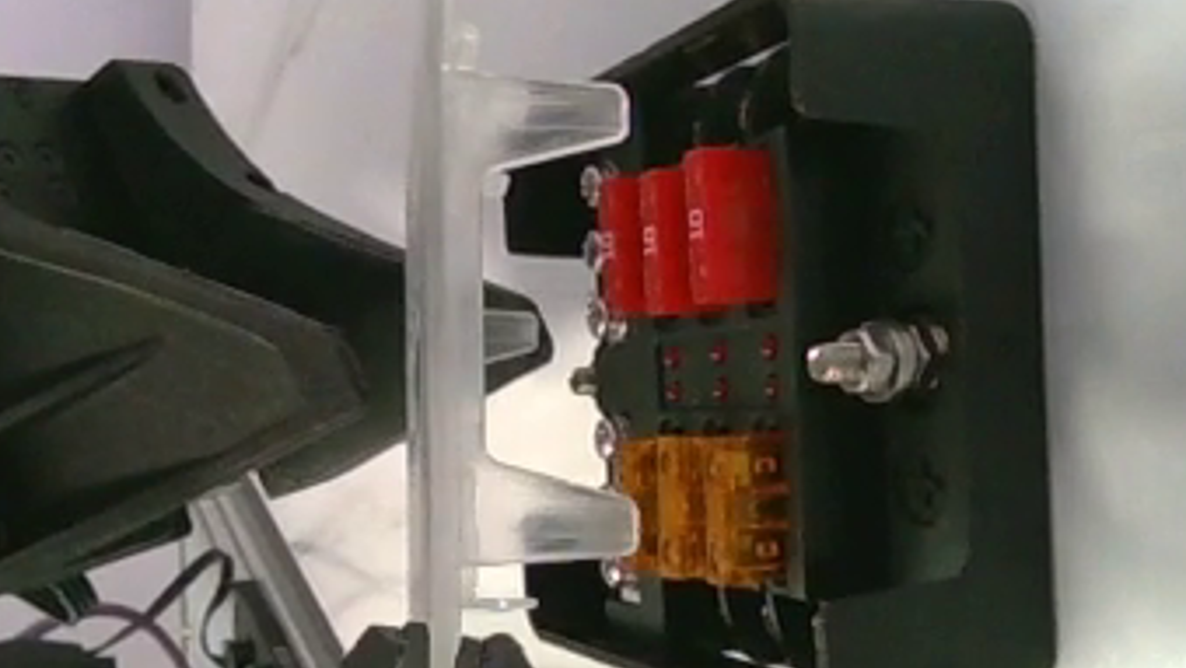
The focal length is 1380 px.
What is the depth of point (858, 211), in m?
0.168
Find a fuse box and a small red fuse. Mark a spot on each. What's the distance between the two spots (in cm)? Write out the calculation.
Fuse box: at (809, 225), depth ≈ 16.7 cm
Small red fuse: at (729, 180), depth ≈ 16.9 cm
Difference in the image plane ≈ 1.1 cm
Depth difference = 16.9 − 16.7 = 0.2 cm
Total distance = √(difference in the image plane² + depth difference²) = √(1.1² + 0.2²) = 1.1 cm
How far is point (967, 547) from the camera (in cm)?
15.8
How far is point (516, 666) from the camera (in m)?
0.128
